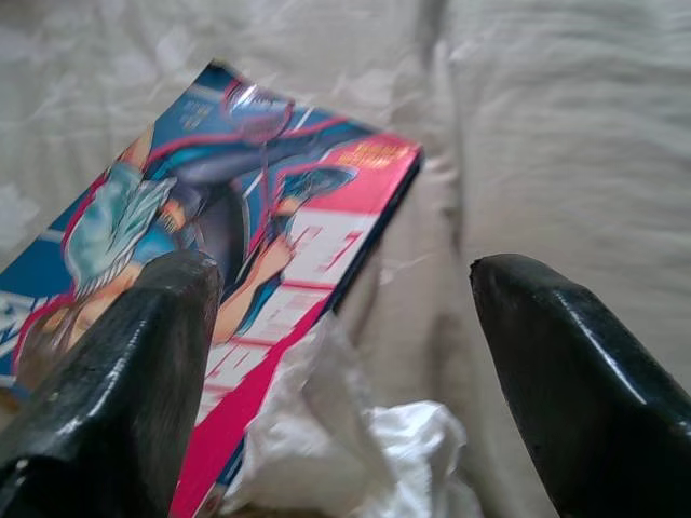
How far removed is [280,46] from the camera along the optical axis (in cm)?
25.2

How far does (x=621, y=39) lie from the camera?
250mm

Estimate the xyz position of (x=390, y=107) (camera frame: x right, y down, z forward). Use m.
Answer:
(0.023, -0.078, 0.226)

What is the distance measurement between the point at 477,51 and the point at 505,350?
0.215 metres

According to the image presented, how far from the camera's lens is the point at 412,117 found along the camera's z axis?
0.223 m

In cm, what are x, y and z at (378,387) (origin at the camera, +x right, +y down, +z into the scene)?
(1.2, 5.2, 16.4)

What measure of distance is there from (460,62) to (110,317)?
23.7 cm

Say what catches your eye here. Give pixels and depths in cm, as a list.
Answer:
- crumpled white tissue [356,453]: 12.0 cm

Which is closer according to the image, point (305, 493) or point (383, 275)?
point (305, 493)

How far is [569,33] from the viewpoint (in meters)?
0.251

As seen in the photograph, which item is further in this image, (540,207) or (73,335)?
(540,207)

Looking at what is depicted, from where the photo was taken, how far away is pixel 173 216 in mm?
192

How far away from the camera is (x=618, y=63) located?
242 mm

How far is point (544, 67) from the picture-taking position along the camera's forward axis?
24.1 centimetres

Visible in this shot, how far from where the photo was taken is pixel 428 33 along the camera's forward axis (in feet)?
0.822

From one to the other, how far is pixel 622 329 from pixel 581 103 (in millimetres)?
209

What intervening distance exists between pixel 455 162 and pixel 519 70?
0.079 m
